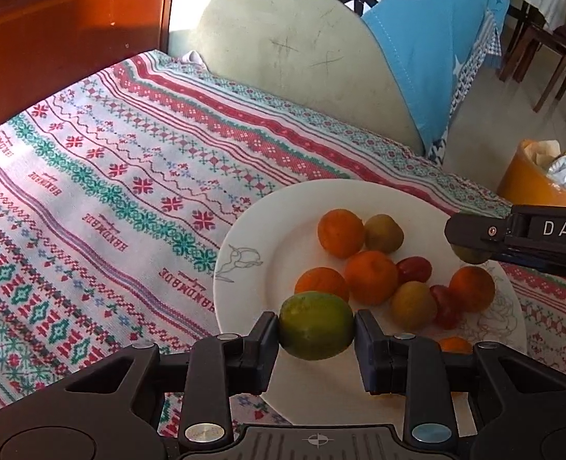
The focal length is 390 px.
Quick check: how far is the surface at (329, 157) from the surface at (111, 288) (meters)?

The surface at (329, 157) and the surface at (111, 288) sit about 0.204 m from each other.

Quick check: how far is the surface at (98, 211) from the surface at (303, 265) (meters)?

The surface at (98, 211) and the surface at (303, 265) sit about 0.137 m from each other.

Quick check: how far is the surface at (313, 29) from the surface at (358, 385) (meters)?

The surface at (313, 29) and the surface at (358, 385) sit about 0.303 m from each other.

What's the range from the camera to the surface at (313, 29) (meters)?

In camera coordinates, the surface at (313, 29) has a depth of 0.328 m.

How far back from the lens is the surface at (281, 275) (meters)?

From the viewpoint of this photo, the surface at (281, 275) is 0.227 m away.

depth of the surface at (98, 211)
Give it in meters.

Looking through the camera, the surface at (98, 211) is about 0.234 m away.

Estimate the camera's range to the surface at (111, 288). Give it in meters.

Looking through the camera, the surface at (111, 288) is about 0.201 m away.

